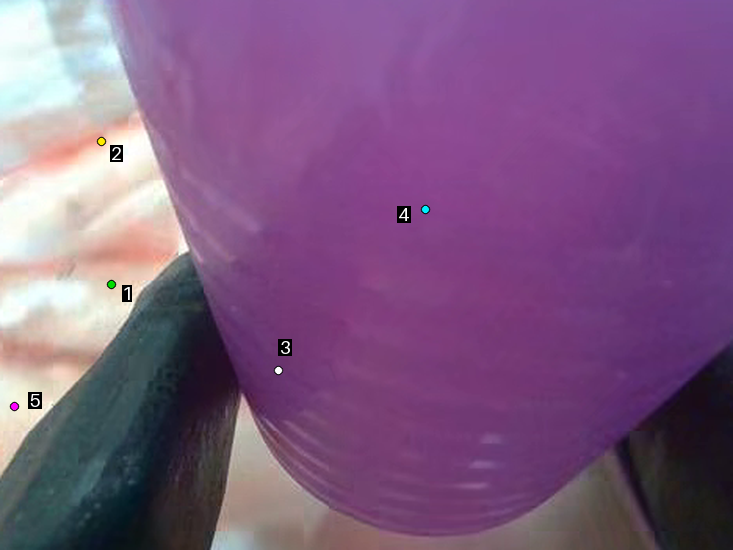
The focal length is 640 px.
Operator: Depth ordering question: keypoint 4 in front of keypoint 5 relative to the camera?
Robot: yes
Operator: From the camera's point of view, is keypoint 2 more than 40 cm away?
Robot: no
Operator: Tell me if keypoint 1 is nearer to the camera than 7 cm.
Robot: no
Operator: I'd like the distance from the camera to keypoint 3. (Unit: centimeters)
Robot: 6.7 cm
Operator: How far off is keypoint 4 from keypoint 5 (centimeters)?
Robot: 13.5 cm
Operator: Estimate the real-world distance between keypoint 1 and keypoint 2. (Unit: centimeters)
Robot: 8.8 cm
